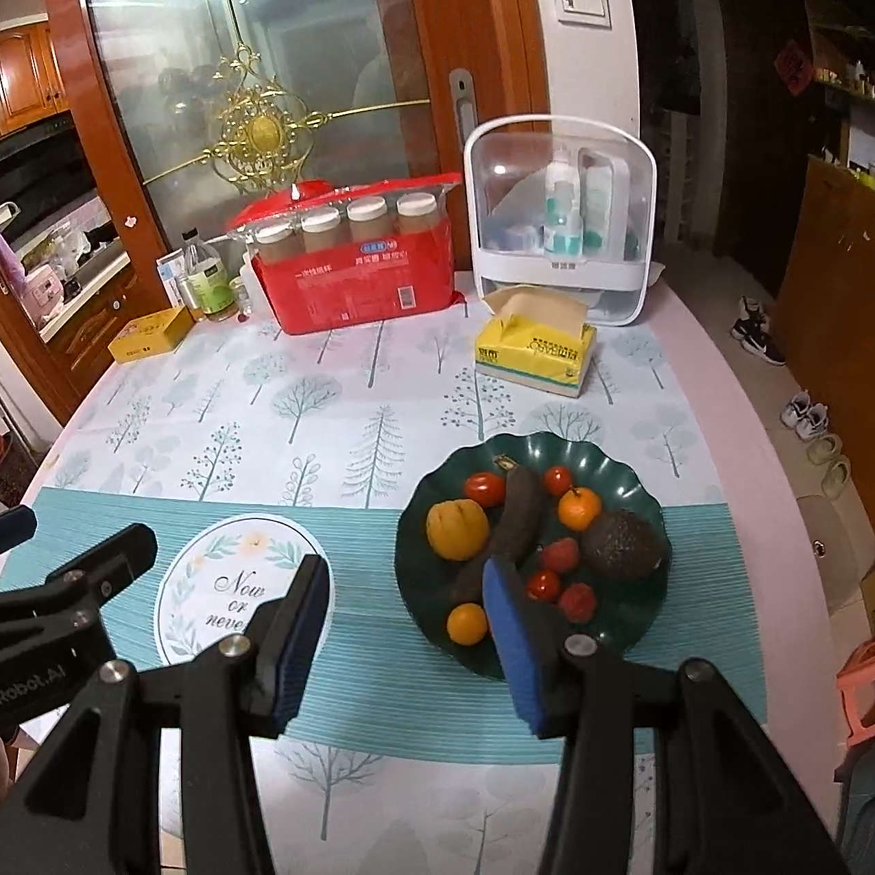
Prompt: From the camera's view, which way should the dark avocado not be slid if it is meant to get closer to the yellow fruit at (457,529) sideways: right or left?
Response: right

Prompt: To make the yellow fruit at (457,529) bump the dark avocado by a sideways shove, should the shove go rightward or leftward, as the camera sees it?
Response: rightward

